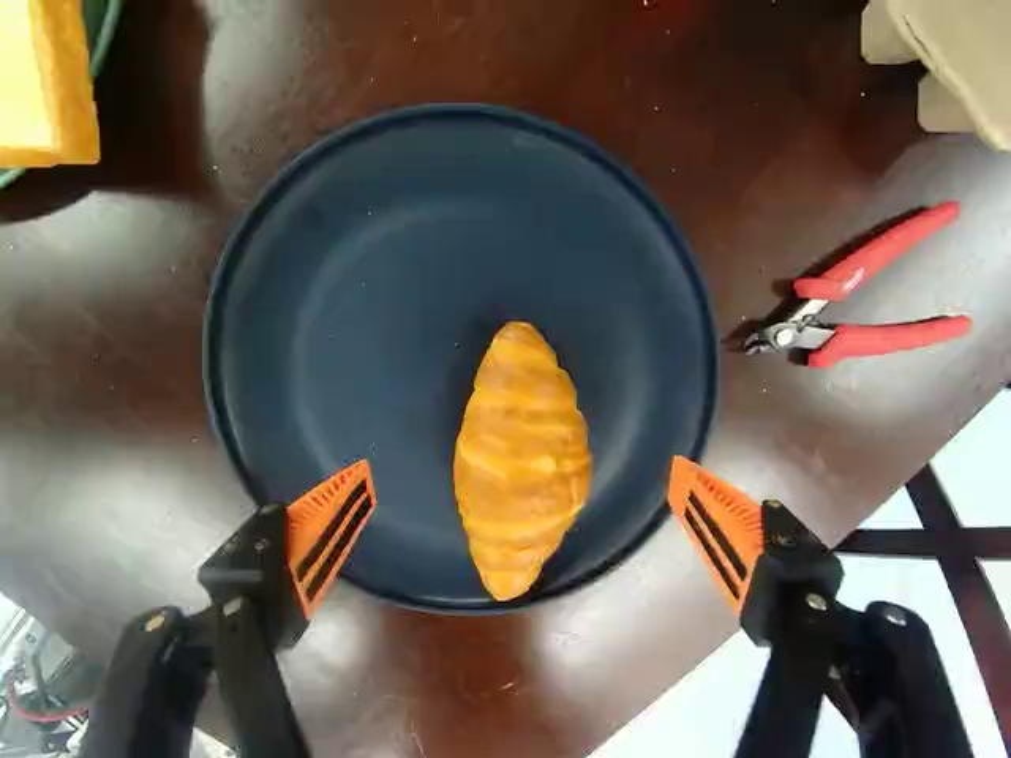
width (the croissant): 6.5 centimetres
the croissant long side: 13.9 centimetres
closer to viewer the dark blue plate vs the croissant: the croissant
